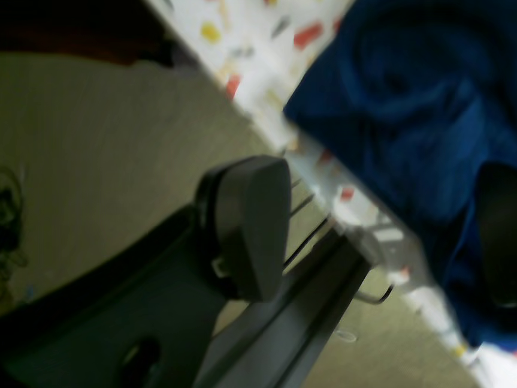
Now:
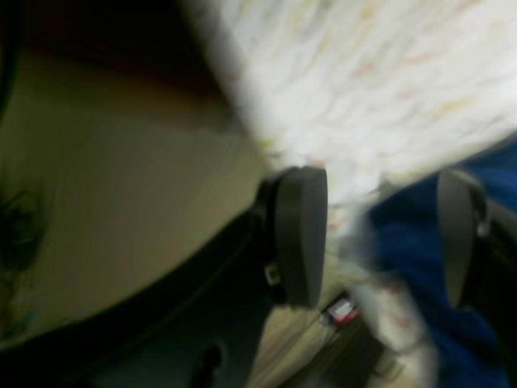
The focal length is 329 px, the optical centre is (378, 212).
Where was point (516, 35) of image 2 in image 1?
out of view
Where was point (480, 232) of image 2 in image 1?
on the gripper
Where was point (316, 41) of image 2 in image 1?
out of view
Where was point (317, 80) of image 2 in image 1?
out of view
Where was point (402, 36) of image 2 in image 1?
out of view
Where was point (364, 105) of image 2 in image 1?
out of view
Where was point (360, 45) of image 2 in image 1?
out of view
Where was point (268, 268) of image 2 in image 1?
on the gripper
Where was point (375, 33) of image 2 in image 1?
out of view
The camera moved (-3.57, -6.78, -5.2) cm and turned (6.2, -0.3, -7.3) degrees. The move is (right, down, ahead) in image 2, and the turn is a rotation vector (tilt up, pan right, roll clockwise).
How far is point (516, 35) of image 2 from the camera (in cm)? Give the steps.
In image 1: out of view, so can't triangulate
Depth ≈ 21.3 cm
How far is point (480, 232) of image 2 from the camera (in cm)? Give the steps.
In image 1: it moves with the camera, so can't triangulate
Depth ≈ 8.6 cm
